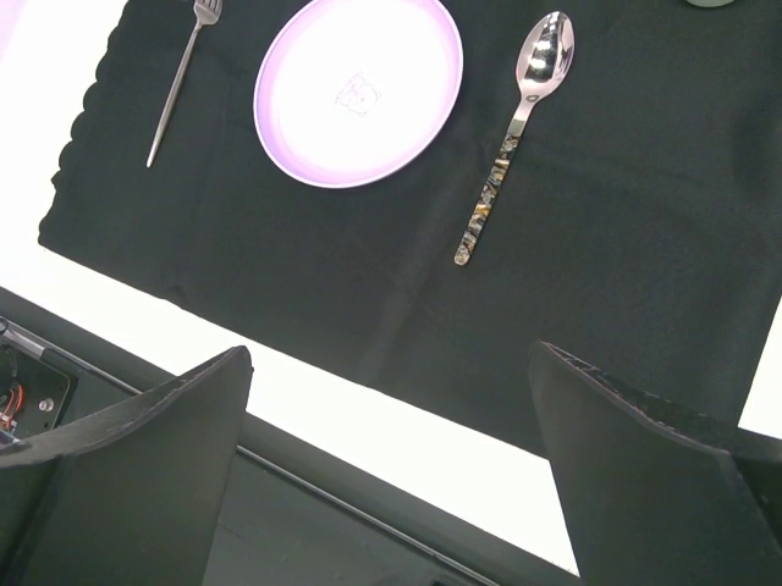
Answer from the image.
distance from fingertips to the spoon	13.2 inches
lateral correction for the purple plate seen at (359, 76)	1.2 inches left
the purple plate seen at (359, 76) offset from fingertips along pointing direction	14.2 inches
